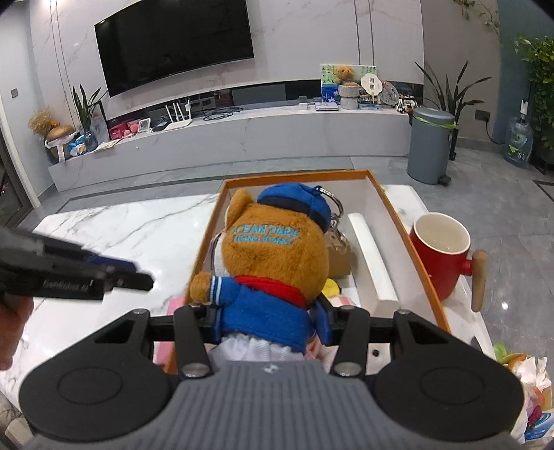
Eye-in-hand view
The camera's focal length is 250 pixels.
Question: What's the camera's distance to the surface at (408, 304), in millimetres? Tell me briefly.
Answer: Looking through the camera, the surface at (408, 304) is about 219 millimetres away.

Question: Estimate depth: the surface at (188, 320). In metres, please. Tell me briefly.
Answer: The surface at (188, 320) lies at roughly 0.083 metres from the camera.

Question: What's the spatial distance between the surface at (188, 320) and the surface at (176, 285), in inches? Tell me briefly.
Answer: Going straight from the surface at (188, 320) to the surface at (176, 285) covers 12.3 inches.

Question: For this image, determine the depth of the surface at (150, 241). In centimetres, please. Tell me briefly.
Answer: The camera sees the surface at (150, 241) at a depth of 46.3 centimetres.

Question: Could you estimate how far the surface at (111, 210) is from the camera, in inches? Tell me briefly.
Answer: The surface at (111, 210) appears at a camera distance of 23.4 inches.

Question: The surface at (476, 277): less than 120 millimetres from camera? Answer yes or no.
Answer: no

